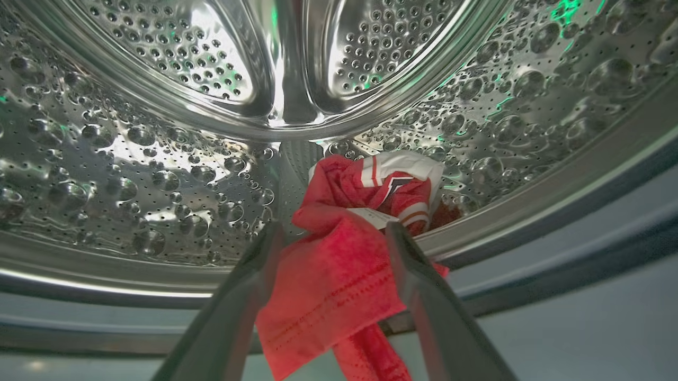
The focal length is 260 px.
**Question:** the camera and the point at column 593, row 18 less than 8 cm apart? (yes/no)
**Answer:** No

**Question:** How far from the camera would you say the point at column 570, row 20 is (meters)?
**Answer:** 0.210 m

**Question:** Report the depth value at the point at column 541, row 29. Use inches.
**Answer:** 9.1 in

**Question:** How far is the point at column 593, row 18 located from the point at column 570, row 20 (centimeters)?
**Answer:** 1.8 cm

